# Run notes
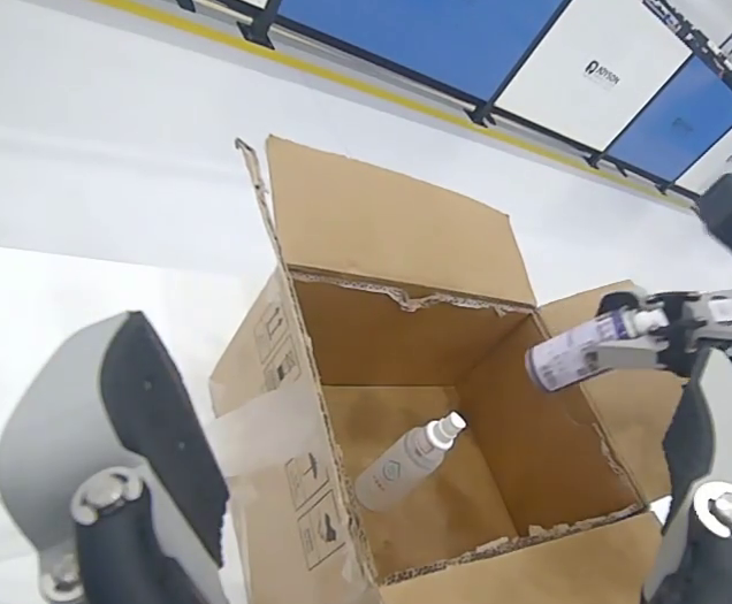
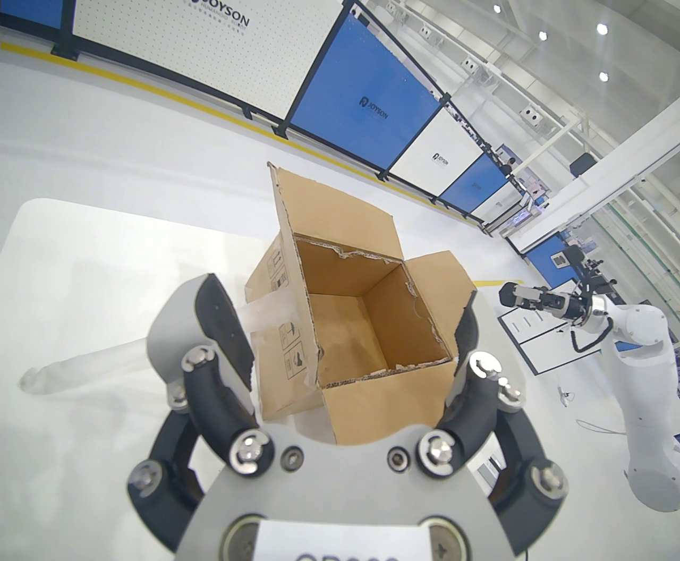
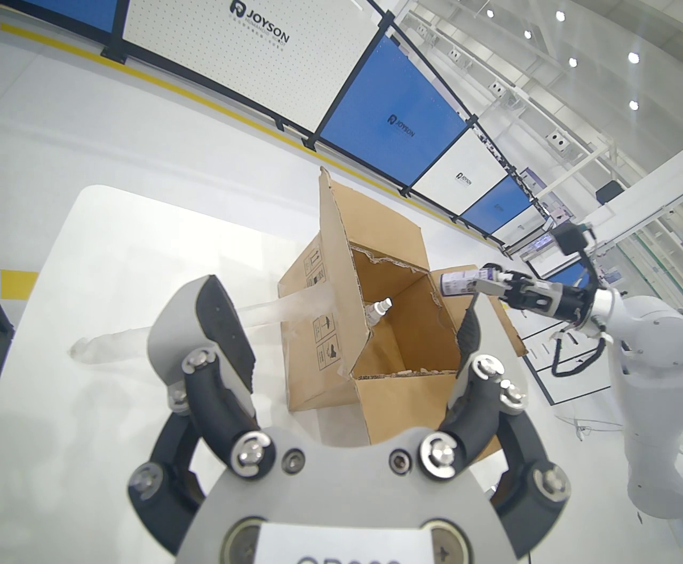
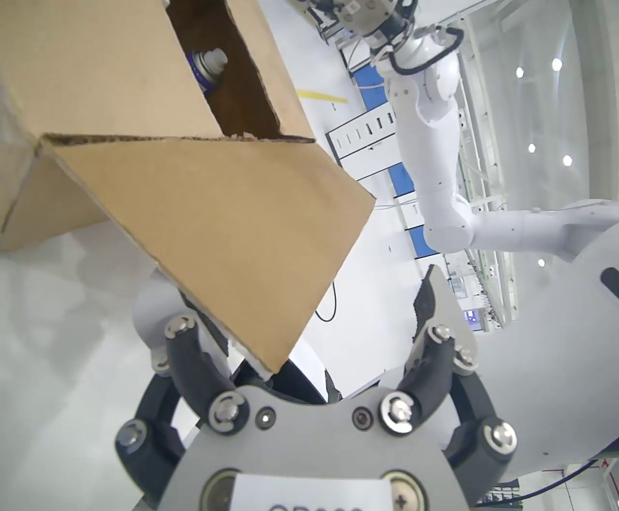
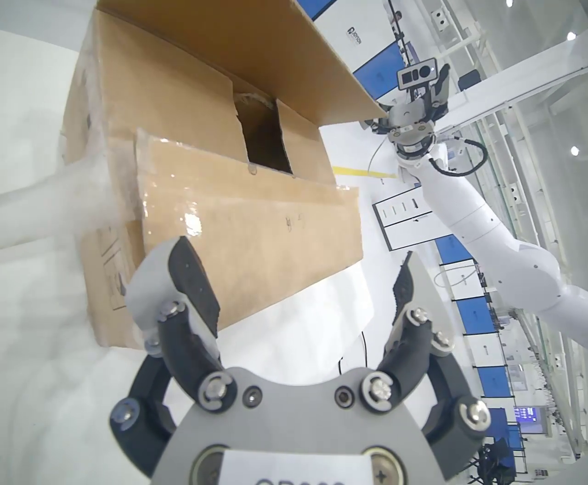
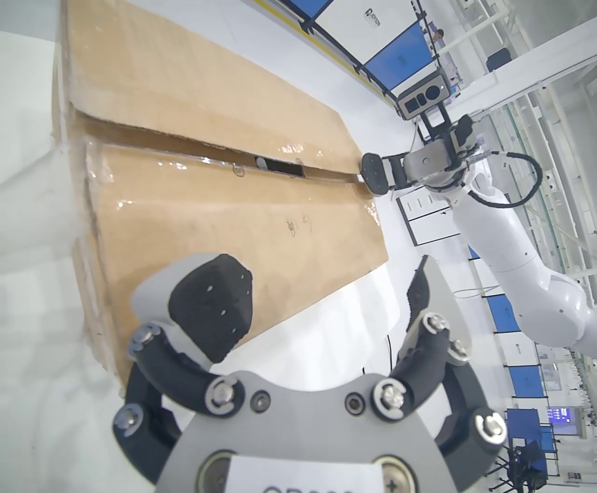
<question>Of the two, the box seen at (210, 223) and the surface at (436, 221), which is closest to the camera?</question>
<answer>The box seen at (210, 223).</answer>
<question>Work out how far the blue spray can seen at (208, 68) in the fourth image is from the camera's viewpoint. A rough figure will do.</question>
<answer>About 24 cm.</answer>
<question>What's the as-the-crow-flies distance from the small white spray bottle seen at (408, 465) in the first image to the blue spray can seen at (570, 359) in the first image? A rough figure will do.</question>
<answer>About 16 cm.</answer>
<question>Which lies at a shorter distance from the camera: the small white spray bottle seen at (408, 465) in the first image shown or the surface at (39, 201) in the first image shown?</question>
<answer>The small white spray bottle seen at (408, 465) in the first image shown.</answer>
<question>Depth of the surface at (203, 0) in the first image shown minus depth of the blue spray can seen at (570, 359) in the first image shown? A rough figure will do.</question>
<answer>About 185 cm.</answer>
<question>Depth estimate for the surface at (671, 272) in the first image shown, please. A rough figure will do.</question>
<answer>About 336 cm.</answer>
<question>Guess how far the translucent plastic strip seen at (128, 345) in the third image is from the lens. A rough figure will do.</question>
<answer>About 31 cm.</answer>
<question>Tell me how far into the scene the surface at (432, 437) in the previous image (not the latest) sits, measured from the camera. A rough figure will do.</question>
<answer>About 6 cm.</answer>
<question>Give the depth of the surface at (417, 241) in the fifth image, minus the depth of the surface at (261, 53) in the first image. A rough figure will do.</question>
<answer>55 cm.</answer>
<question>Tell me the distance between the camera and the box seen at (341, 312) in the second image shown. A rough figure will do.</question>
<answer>About 58 cm.</answer>
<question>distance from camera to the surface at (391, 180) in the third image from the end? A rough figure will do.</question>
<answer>About 542 cm.</answer>
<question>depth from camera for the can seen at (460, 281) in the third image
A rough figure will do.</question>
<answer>About 44 cm.</answer>
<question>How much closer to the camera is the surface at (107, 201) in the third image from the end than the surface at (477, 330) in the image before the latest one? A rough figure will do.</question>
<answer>475 cm.</answer>
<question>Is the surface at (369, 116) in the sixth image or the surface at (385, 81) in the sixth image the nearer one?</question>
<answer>The surface at (369, 116) in the sixth image.</answer>
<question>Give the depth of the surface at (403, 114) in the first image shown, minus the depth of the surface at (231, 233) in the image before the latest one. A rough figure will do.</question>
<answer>251 cm.</answer>
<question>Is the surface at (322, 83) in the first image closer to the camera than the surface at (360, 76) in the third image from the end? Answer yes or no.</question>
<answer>Yes.</answer>
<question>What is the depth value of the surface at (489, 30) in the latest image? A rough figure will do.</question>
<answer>About 352 cm.</answer>
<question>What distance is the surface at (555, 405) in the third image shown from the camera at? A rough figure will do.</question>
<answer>About 268 cm.</answer>
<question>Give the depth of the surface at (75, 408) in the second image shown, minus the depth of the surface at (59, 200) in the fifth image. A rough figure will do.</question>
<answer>5 cm.</answer>
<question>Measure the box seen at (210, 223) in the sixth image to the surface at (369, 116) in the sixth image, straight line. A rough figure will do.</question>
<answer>About 339 cm.</answer>
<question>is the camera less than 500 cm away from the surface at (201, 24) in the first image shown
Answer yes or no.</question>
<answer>Yes.</answer>
